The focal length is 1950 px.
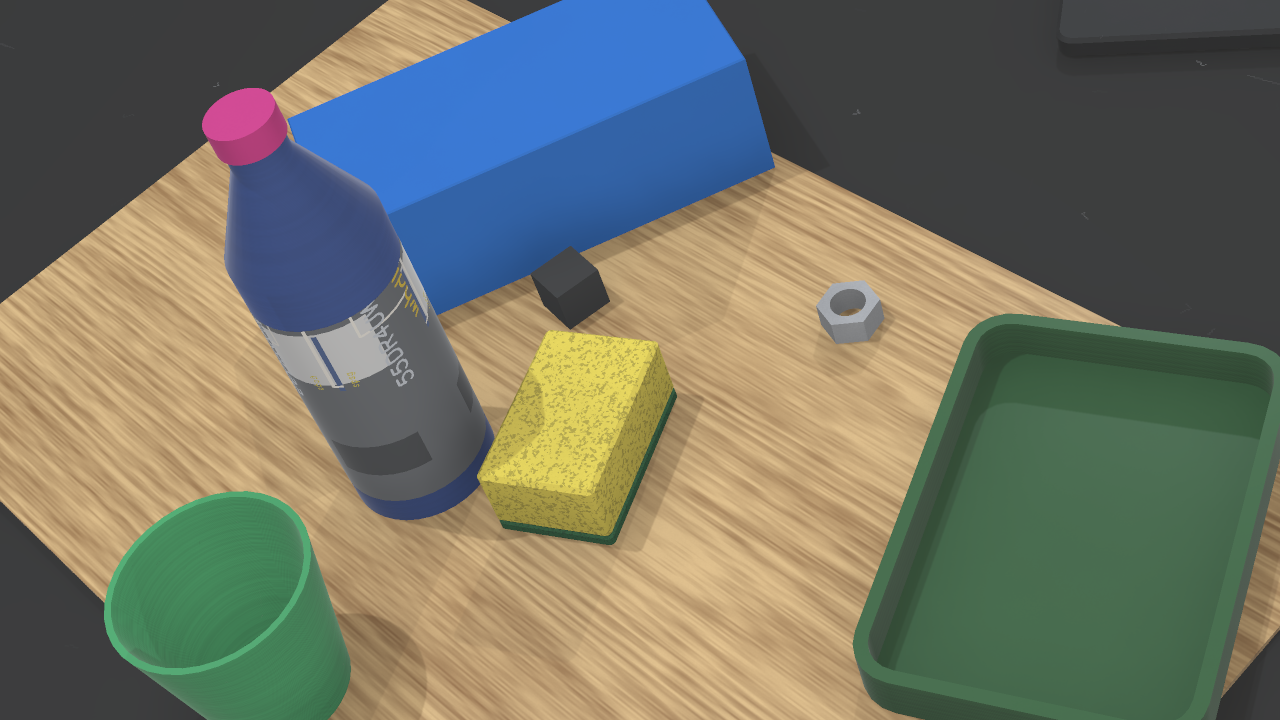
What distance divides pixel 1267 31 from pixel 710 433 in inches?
13.40

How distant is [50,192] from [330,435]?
363 mm

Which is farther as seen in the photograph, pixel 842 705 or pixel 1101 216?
pixel 1101 216

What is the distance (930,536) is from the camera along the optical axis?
808 mm

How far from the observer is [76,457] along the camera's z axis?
0.97m

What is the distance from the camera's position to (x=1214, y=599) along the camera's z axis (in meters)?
0.76

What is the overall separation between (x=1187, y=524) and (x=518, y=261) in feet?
1.16

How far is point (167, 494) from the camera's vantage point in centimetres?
93.9

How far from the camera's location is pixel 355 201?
2.575 feet

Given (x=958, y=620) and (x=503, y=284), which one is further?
(x=503, y=284)

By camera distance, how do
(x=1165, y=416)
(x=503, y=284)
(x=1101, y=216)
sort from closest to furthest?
(x=1165, y=416)
(x=1101, y=216)
(x=503, y=284)

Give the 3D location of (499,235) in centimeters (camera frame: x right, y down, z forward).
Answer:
(-6.9, -6.1, 95.1)

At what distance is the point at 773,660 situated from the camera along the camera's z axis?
0.79 meters

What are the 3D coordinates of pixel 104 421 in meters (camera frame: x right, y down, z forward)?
(-0.271, 0.031, 0.984)

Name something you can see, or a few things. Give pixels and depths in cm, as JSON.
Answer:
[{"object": "bottle", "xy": [346, 315], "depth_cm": 79.2}, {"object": "tray", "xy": [1076, 528], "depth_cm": 79.3}]

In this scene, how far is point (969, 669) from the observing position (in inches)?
30.02

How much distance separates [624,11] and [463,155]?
0.12 metres

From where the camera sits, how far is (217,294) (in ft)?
3.37
